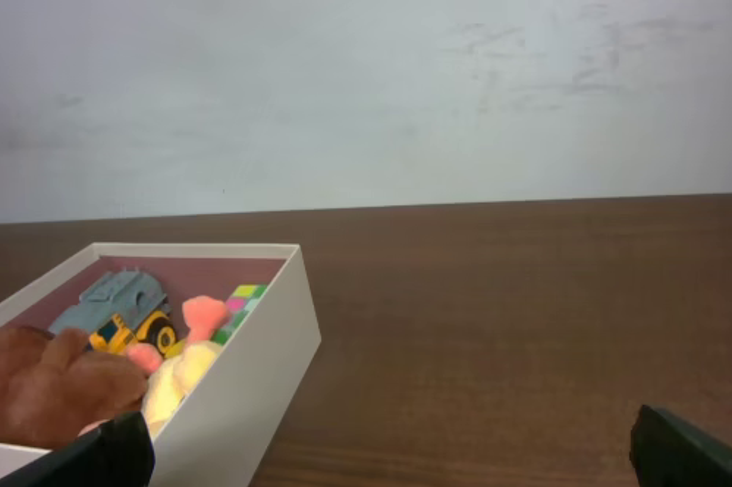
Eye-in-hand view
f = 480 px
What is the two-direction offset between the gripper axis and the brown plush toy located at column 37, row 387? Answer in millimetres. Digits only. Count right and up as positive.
-199, -108
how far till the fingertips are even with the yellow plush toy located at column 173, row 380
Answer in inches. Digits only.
6.0
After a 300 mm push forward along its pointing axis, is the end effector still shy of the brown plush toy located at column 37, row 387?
No.
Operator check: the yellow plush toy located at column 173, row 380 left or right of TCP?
left
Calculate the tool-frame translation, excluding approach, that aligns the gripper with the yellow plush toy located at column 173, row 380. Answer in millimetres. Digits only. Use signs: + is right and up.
-122, -108
